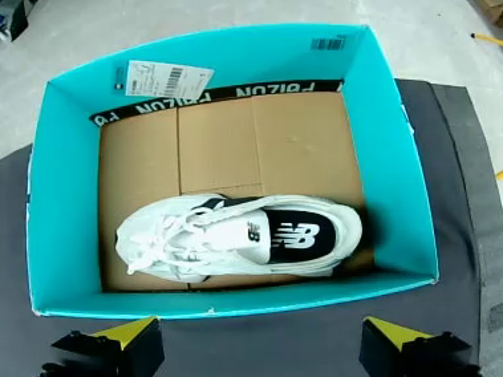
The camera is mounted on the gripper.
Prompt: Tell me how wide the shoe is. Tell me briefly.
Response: The shoe is roughly 7.7 centimetres across.

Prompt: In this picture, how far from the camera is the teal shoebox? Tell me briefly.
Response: From the viewpoint of this photo, the teal shoebox is 30.5 centimetres away.

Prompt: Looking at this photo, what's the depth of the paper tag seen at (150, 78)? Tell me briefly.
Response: The paper tag seen at (150, 78) has a depth from the camera of 30.5 centimetres.

